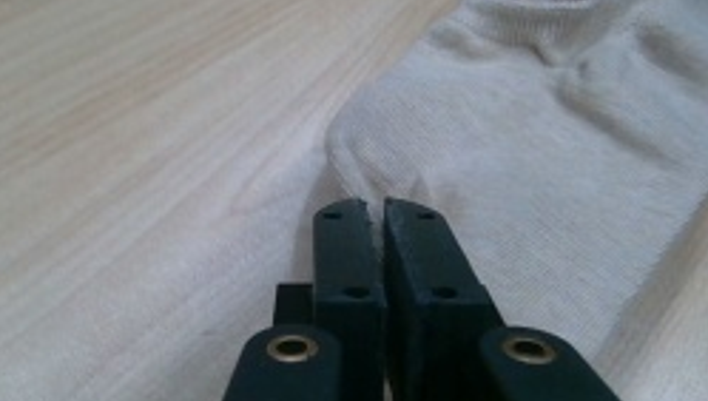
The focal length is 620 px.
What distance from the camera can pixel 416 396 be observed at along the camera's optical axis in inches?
3.05

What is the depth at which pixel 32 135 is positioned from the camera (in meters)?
0.167

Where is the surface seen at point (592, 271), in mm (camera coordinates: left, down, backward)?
(-47, 14, -124)

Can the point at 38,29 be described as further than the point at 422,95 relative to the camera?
Yes

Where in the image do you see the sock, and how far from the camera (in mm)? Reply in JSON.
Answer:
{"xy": [564, 89], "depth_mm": 165}

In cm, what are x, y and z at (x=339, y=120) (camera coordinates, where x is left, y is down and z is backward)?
(0.4, -1.9, -14.9)

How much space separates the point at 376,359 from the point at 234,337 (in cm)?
7.3

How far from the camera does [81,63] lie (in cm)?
18.3

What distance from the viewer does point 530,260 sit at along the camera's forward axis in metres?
0.124

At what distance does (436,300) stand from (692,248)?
0.415 ft

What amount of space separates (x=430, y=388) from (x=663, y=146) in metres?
0.103

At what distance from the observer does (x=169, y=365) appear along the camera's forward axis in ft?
0.450

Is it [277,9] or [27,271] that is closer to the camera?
[27,271]

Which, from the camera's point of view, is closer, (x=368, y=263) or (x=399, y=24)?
(x=368, y=263)

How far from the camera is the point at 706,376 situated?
0.500 feet

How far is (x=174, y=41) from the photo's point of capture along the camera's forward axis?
192mm

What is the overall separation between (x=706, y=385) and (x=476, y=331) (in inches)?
4.15

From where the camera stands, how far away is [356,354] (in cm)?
7.7
